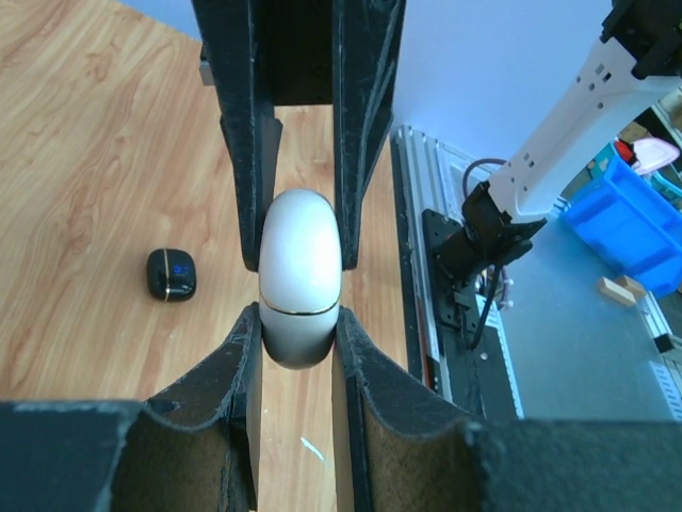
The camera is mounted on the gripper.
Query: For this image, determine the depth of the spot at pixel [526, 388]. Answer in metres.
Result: 0.603 metres
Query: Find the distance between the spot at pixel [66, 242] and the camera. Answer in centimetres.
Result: 39.4 centimetres
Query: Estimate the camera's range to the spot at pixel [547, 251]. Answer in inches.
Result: 33.2 inches
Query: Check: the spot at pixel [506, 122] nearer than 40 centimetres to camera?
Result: No
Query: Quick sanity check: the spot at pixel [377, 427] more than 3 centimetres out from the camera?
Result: Yes
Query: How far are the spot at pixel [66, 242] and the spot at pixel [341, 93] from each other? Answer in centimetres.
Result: 36.0 centimetres
